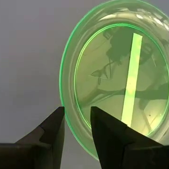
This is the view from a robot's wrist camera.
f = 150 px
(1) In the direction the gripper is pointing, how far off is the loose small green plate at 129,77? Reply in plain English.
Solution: Counting only the direction the gripper points, the loose small green plate at 129,77 is ahead of the jaw tips by 0.048 m.
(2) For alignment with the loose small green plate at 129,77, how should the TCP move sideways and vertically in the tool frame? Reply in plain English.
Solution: The gripper is lined up with the loose small green plate at 129,77 once it moves 0.056 m right and 0.012 m up.
